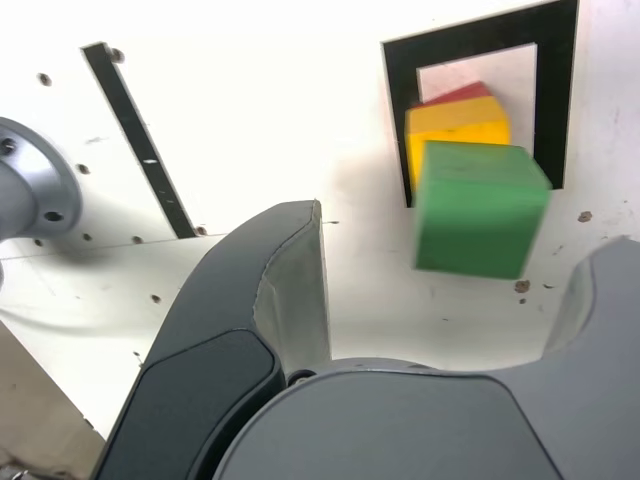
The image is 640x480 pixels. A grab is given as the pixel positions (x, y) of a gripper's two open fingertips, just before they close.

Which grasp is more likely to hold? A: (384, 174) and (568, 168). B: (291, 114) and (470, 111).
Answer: A

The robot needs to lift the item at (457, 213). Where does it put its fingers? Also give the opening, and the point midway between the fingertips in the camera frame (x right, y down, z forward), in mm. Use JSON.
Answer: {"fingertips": [[385, 196], [561, 183]], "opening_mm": 66, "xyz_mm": [61, -20, 156]}

